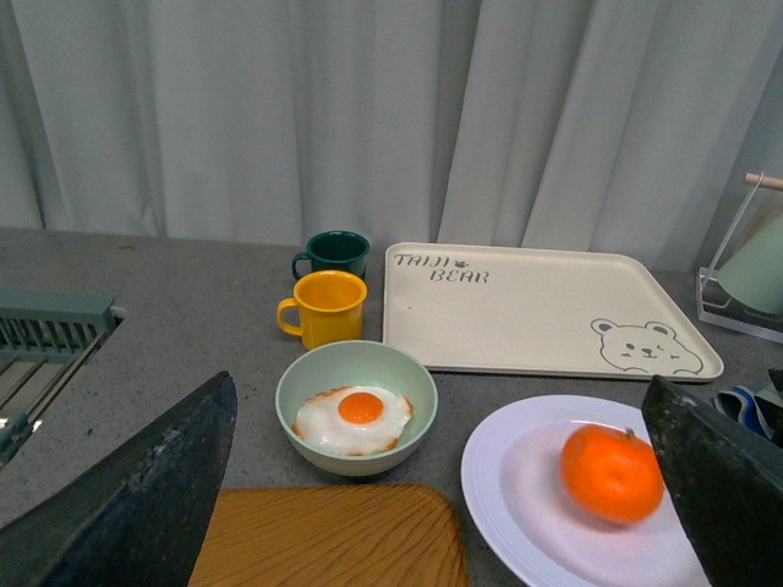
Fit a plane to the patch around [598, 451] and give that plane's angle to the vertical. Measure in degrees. 67 degrees
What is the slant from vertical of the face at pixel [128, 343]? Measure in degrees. 90 degrees
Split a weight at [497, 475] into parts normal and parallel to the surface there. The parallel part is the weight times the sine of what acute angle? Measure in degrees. 21 degrees
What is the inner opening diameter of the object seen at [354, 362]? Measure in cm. 13.0 centimeters
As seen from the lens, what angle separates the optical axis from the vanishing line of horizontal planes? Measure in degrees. 32 degrees
